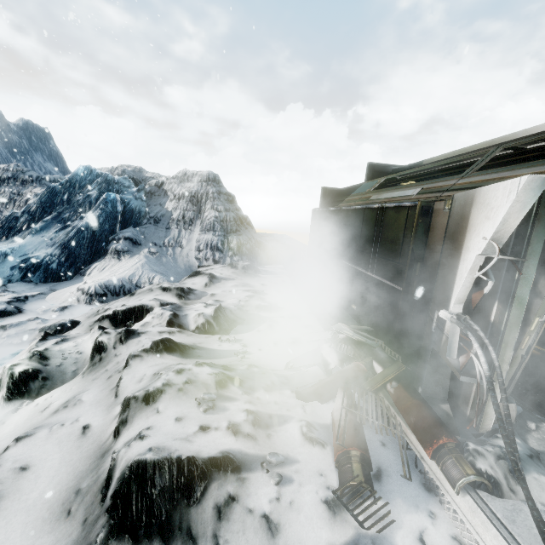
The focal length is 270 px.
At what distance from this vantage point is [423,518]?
237cm

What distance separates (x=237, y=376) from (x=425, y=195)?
4.35 m

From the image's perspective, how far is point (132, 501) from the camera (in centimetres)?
230

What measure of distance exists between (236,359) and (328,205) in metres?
7.42

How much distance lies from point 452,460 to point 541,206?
257 centimetres

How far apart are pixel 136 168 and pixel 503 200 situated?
69.8 feet

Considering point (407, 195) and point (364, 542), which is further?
point (407, 195)

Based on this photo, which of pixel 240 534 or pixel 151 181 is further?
pixel 151 181

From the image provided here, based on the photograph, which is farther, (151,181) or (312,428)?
(151,181)

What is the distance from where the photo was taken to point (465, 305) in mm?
3506

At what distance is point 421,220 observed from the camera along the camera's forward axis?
14.5ft

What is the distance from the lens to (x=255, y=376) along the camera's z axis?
13.6ft

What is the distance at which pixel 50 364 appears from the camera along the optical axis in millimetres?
5086

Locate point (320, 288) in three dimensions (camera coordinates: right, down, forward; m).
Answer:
(1.63, 0.53, 9.24)

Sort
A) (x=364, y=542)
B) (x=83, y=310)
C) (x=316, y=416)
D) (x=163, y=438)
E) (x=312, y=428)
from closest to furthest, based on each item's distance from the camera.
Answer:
1. (x=364, y=542)
2. (x=163, y=438)
3. (x=312, y=428)
4. (x=316, y=416)
5. (x=83, y=310)

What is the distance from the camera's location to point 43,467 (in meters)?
2.97

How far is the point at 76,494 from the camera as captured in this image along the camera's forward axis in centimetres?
262

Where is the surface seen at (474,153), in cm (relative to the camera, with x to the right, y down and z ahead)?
(350, -205, 471)

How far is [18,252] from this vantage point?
11188mm

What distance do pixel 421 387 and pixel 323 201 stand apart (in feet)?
28.9

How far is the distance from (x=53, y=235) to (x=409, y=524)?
50.5 feet

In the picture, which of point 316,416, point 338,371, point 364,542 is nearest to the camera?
point 364,542

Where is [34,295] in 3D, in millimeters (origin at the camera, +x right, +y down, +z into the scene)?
(-8107, 769, 9281)
